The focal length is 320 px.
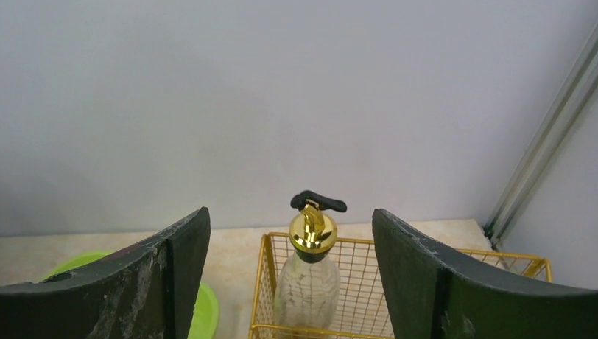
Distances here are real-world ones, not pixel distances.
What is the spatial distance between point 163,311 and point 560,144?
57.9cm

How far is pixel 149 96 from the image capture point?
0.440 meters

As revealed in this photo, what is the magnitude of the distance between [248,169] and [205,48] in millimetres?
201

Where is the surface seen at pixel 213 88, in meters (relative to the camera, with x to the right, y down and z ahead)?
(-0.116, -0.111, 0.435)

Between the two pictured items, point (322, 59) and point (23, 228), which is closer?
point (322, 59)

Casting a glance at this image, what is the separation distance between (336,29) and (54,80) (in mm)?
378

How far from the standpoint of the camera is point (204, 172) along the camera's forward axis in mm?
528

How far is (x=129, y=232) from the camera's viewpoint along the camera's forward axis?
612 mm

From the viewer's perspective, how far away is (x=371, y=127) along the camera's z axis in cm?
48.2

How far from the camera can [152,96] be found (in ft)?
1.444

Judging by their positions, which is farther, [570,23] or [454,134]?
[454,134]

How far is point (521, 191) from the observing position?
539 millimetres

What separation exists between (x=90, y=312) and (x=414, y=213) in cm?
60.7

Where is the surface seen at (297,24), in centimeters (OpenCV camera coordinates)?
(-0.2, -17.5, 38.5)

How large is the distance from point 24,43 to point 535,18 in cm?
62.9

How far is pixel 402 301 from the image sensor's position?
0.108 m

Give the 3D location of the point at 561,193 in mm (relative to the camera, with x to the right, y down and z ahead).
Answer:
(395, 36, 473)

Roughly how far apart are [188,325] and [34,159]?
546 mm

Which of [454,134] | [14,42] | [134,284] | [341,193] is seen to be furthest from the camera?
[341,193]

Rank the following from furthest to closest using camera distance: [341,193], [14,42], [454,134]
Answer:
[341,193] → [454,134] → [14,42]

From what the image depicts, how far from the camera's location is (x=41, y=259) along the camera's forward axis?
0.567 meters

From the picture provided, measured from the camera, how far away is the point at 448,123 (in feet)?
1.575

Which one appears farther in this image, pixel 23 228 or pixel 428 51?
pixel 23 228
